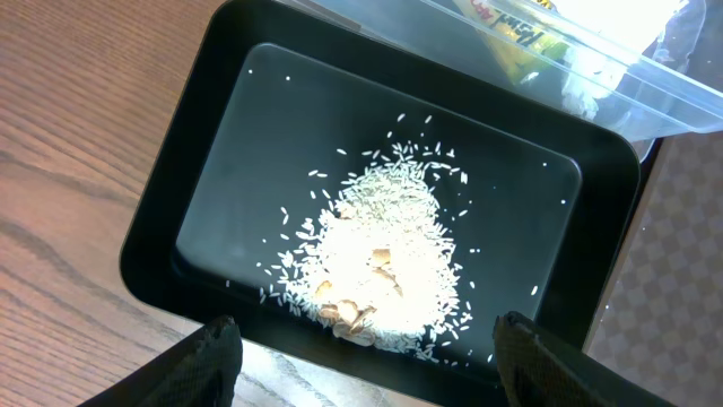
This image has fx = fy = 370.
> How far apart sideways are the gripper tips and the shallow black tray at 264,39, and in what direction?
Left: 65 mm.
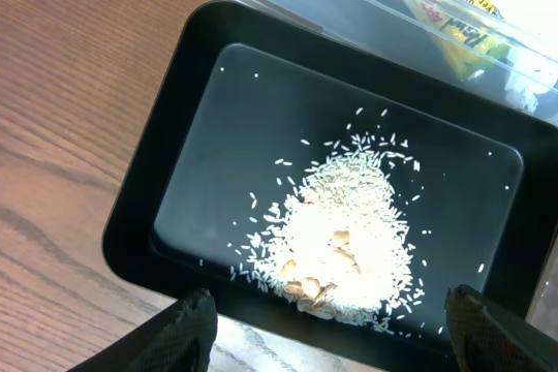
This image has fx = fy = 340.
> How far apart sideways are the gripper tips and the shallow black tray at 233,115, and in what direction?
Left: 69 mm.
